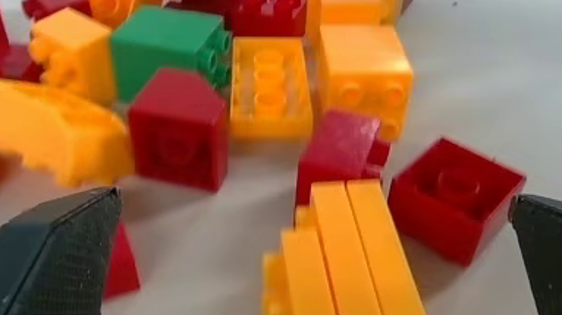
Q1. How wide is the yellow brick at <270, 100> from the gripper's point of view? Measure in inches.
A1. Just about 1.3 in.

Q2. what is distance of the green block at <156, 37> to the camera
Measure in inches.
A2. It's 8.9 in away.

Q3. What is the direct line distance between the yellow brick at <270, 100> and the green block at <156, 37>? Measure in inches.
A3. It comes to 2.0 in.

